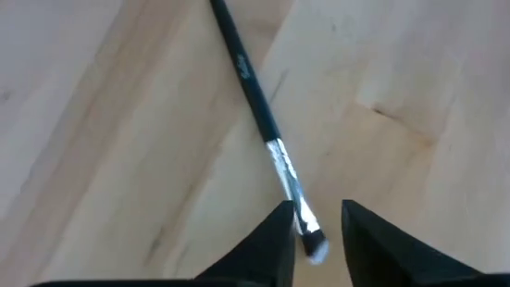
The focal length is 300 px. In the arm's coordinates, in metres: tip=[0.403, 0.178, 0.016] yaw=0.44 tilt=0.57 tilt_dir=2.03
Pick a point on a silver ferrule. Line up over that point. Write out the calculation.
Silver ferrule: pixel (307, 223)
Where the gripper would land: (319, 217)
Error right in the image ≈ -0.005 m
Error up in the image ≈ -0.003 m
Image right, in the arm's axes = (cos(yaw), sin(yaw)) = (cos(0.44), sin(0.44)) = (0.905, 0.426)
Image up, in the arm's axes = (-sin(yaw), cos(yaw)) = (-0.426, 0.905)
Move = error right × image right + error up × image up = -0.005 × (0.905, 0.426) + (-0.003) × (-0.426, 0.905) = (-0.003, -0.005) m
Target = tip + move = (0.403, 0.178) + (-0.003, -0.005) = (0.400, 0.173) m
Distance to move = √((-0.003)² + (-0.005)²) = 0.006 m
Lined up already (within 0.02 m)? 0.006 < 0.02, so yes
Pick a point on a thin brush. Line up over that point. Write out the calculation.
Thin brush: pixel (316, 243)
Where the gripper would land: (319, 217)
Error right in the image ≈ -0.002 m
Error up in the image ≈ -0.011 m
Image right, in the arm's axes = (cos(yaw), sin(yaw)) = (cos(0.44), sin(0.44)) = (0.905, 0.426)
Image up, in the arm's axes = (-sin(yaw), cos(yaw)) = (-0.426, 0.905)
Move = error right × image right + error up × image up = -0.002 × (0.905, 0.426) + (-0.011) × (-0.426, 0.905) = (0.003, -0.011) m
Target = tip + move = (0.403, 0.178) + (0.003, -0.011) = (0.406, 0.167) m
Distance to move = √(0.003² + (-0.011)²) = 0.011 m
Lined up already (within 0.02 m)? 0.011 < 0.02, so yes
